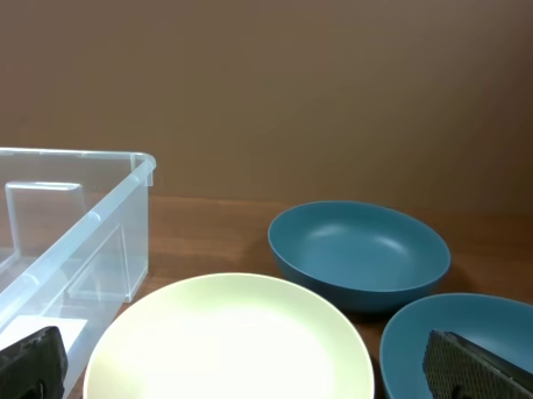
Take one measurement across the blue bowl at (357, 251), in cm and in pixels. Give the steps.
Real size ≈ 18.8 cm
Edge pixels: (268, 235), (440, 278)
Apparent size = √((440 - 268)² + (278 - 235)²) = 177 px
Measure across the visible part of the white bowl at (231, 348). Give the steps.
Real size ≈ 20.3 cm
Edge pixels: (97, 346), (363, 346)
Apparent size = 363 - 97 = 266 px
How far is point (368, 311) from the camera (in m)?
0.371
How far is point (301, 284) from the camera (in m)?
0.385
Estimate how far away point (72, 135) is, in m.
0.615
